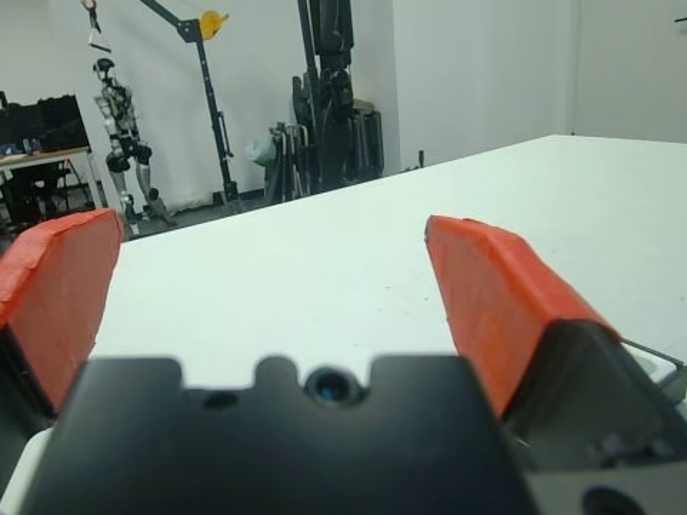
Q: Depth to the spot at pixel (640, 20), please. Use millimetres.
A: ~2204 millimetres
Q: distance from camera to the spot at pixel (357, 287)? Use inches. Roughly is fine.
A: ~17 inches
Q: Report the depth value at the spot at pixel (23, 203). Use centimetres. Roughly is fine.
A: ~301 centimetres
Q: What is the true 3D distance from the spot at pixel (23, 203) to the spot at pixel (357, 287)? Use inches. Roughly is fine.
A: ~142 inches
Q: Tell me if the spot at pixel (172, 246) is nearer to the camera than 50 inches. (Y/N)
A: Y
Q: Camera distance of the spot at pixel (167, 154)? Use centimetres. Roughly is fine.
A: ~297 centimetres
